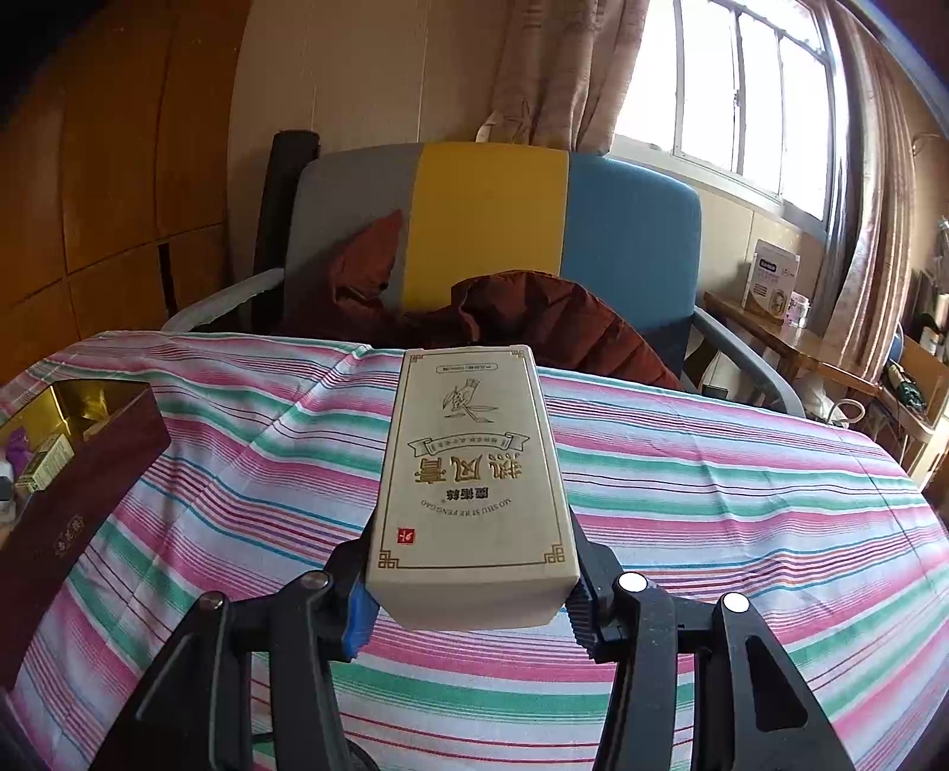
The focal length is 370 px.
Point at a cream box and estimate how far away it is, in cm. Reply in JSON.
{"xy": [473, 534], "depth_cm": 8.6}
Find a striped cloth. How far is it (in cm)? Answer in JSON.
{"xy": [706, 496], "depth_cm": 23.5}
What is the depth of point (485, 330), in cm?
55.0
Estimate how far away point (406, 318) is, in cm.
63.2
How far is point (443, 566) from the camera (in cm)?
8.0
